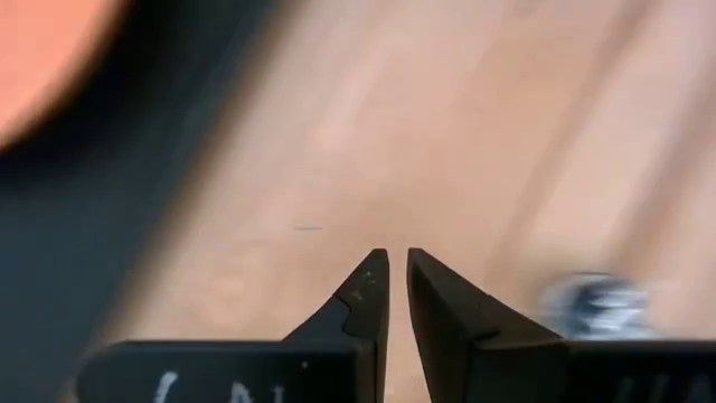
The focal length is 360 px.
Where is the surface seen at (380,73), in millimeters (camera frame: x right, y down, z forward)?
(10, -66, 181)

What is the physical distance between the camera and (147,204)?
180mm

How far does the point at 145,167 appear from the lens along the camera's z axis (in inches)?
7.07

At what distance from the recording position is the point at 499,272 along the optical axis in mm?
186

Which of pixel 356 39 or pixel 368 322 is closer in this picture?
pixel 368 322

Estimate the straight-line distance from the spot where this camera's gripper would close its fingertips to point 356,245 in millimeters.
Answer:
75

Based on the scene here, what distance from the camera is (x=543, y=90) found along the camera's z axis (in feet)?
0.600

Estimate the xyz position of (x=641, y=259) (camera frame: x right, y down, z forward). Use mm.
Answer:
(147, 28, 188)

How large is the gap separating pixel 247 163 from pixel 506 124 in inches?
5.19

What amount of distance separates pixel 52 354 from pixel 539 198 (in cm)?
26.0

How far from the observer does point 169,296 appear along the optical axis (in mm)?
182

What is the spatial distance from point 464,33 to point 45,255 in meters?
0.238

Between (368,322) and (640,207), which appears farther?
(640,207)

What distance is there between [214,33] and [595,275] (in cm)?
23.0

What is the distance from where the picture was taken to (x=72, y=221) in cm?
17.9

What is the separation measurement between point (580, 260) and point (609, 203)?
1.30 inches

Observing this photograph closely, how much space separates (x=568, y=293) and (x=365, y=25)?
17.2 cm

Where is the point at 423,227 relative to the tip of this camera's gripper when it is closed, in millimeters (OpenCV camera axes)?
(21, -8, 74)

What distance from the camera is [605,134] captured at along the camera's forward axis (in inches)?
7.27

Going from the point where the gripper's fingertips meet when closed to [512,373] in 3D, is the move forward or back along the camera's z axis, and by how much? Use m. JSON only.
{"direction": "back", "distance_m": 0.065}

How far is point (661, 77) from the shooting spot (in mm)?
184

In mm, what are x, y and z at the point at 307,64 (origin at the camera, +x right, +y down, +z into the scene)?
(-27, -70, 180)

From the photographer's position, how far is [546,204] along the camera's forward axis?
18.5 cm

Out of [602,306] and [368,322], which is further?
[602,306]

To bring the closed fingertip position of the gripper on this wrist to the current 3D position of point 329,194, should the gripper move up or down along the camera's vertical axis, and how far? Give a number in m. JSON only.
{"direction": "up", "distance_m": 0.025}
